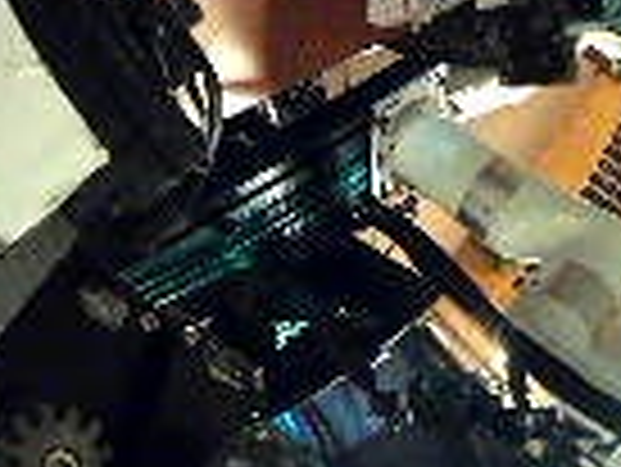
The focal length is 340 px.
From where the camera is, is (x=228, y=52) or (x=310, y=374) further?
(x=310, y=374)

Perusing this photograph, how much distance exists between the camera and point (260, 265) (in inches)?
18.17

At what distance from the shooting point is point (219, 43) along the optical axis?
161mm

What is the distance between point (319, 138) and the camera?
1.160 feet

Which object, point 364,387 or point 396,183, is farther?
point 396,183

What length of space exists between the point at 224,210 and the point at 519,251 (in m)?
0.302

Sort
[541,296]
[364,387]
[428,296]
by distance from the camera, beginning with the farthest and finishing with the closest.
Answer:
1. [428,296]
2. [364,387]
3. [541,296]

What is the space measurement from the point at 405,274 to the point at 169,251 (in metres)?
0.301

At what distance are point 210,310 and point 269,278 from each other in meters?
0.091

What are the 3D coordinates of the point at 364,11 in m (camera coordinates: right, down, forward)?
(0.043, -0.147, 0.202)

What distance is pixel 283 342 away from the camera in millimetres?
474

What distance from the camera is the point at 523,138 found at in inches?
143.35

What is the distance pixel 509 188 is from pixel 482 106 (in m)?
0.571

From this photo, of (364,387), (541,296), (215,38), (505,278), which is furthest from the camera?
(505,278)

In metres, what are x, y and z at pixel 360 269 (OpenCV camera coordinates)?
(0.070, 0.053, 0.516)

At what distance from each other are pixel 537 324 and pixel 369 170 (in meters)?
0.267

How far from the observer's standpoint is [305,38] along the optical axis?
0.191 meters

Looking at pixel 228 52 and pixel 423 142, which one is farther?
pixel 423 142

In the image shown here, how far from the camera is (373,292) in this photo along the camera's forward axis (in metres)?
0.477

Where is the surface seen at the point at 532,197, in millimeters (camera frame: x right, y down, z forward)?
(222, -18, 323)

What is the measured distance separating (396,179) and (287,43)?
32.2 cm

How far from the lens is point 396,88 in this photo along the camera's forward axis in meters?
0.369

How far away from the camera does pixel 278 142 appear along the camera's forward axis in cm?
35.2
